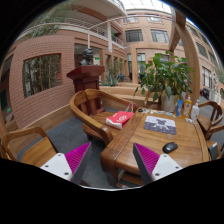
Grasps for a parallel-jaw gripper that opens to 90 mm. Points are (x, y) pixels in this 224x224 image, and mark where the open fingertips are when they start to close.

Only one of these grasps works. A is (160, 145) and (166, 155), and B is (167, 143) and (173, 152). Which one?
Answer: B

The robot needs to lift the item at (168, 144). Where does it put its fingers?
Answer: [[165, 143], [174, 152]]

